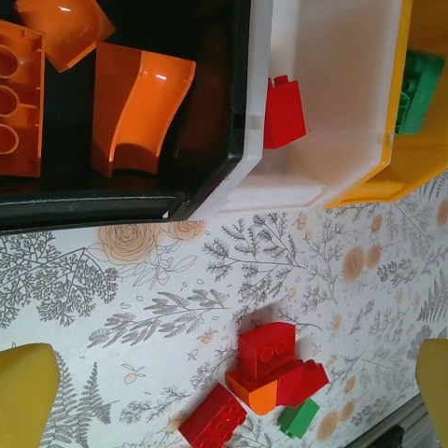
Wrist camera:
Question: Suppose the image is mirrored so that its top and bottom trade places. Is the orange curved lego at pixel (143, 86) then on the left or right side?
A: left
B: right
Answer: A

Question: To set a block down between the orange curved lego at pixel (143, 86) and the red lego at pixel (286, 123) in the image, which side of the red lego at pixel (286, 123) should it go on, left or right?
A: left
B: right
Answer: A

Question: To move the yellow bin at pixel (441, 25) farther from the frame's centre, would a right or left pan of the camera help?
A: right
B: left
Answer: B

